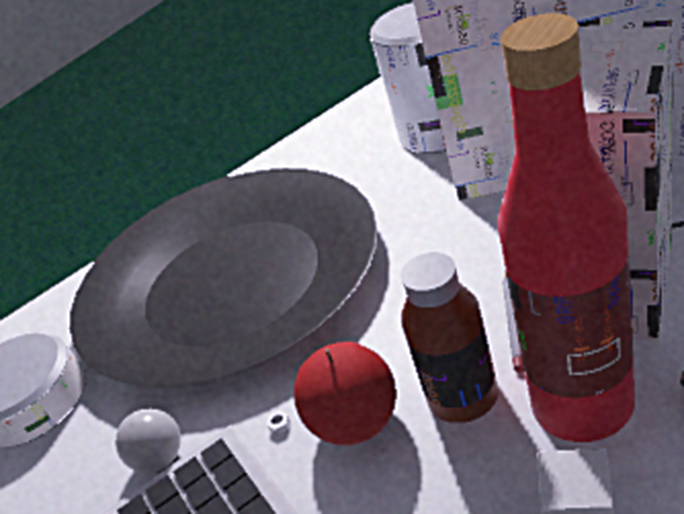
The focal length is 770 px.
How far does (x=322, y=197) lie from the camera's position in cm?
65.6

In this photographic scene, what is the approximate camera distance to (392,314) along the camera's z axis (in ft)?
1.787

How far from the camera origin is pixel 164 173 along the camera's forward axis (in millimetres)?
2627

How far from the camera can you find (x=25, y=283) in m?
2.342

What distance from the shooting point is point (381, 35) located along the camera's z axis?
0.636m

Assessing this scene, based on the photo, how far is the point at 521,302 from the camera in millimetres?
372

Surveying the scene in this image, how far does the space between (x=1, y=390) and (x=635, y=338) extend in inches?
16.85

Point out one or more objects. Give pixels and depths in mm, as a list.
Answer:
- bottle (564,242): 334 mm
- ball (148,441): 472 mm

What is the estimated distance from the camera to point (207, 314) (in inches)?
23.51

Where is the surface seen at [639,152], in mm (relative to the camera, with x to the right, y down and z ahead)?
(148, -52, 378)

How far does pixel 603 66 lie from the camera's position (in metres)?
0.403

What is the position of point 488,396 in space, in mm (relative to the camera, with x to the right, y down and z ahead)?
(87, 83, 450)

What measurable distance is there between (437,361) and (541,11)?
0.849ft
